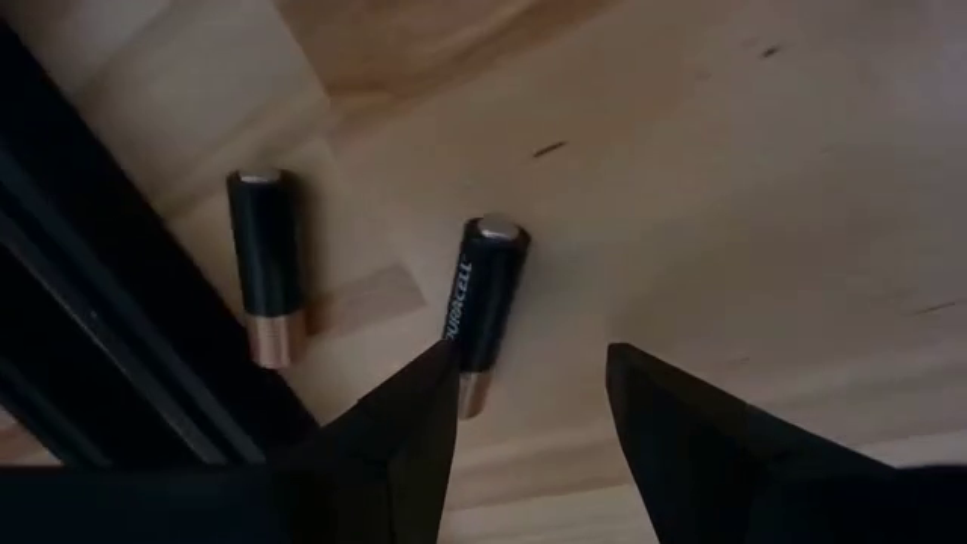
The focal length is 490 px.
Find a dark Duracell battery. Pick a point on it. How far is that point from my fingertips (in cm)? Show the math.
Where the fingertips would meet: pixel (532, 362), depth ≈ 11.0 cm
Dark Duracell battery: pixel (494, 244), depth ≈ 10.1 cm
Forward = object depth − fingertip depth = 10.1 − 11.0 = -0.9 cm
Right of the fingertips ≈ -0.8 cm
Down from the fingertips ≈ -2.6 cm
Total distance = √(forward² + right² + down²) = √((-0.9)² + (-0.8)² + (-2.6)²) = 2.9 cm
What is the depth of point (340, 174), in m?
0.107
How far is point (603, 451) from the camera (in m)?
0.128
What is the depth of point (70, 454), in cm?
14.4
